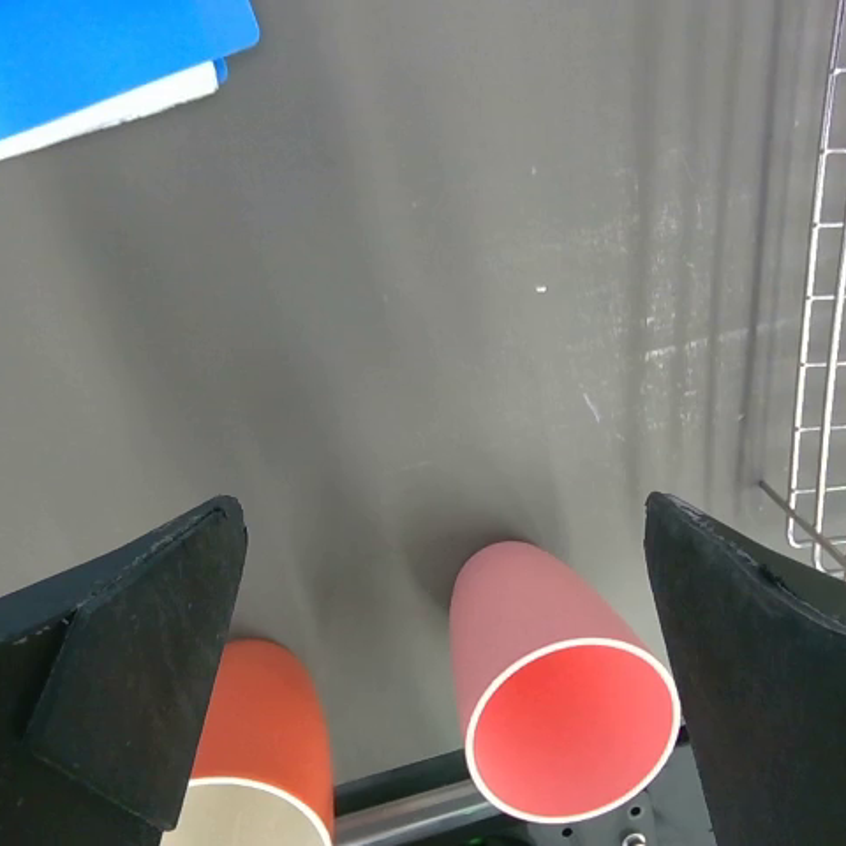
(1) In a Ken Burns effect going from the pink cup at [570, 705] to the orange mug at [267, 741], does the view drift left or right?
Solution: left
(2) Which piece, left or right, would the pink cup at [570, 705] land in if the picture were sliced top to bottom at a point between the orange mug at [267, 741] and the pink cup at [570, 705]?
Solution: right
